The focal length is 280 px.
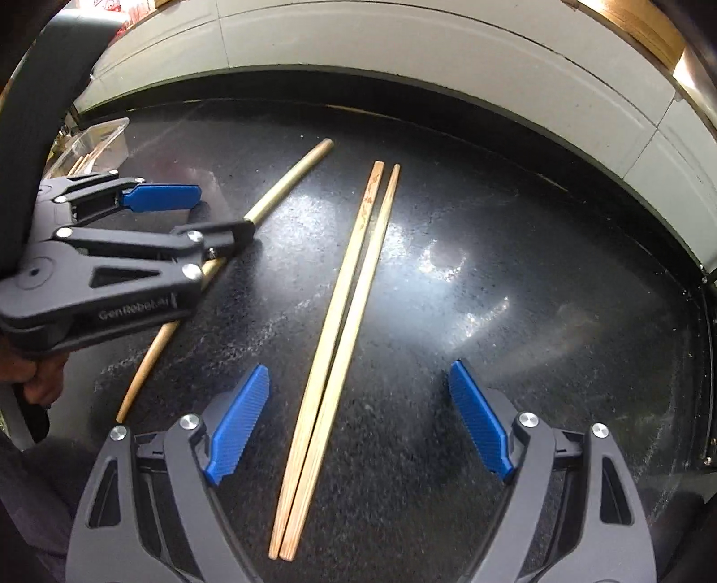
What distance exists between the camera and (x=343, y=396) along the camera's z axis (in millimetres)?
119

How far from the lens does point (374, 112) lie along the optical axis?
219mm

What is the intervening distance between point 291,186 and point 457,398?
16.1cm

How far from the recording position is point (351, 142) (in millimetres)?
197

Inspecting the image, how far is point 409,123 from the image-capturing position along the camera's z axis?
0.214m

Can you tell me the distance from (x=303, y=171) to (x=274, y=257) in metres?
0.072

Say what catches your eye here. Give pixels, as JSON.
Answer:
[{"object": "tray", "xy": [108, 130]}]

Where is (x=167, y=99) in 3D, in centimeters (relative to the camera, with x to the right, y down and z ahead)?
(-30.1, -30.4, 26.6)

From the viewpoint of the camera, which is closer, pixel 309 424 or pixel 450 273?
pixel 309 424

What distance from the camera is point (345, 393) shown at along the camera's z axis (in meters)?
0.119

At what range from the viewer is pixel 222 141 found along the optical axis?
20.3 cm

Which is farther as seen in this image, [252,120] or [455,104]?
[252,120]

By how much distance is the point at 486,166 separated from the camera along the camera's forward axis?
193 mm

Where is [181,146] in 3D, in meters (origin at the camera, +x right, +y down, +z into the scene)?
(-0.180, -0.149, 0.205)

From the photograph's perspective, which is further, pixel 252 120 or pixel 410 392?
pixel 252 120

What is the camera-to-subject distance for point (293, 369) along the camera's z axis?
12.3 cm

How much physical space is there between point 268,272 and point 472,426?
0.124 metres

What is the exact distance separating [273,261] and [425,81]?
20.4 cm
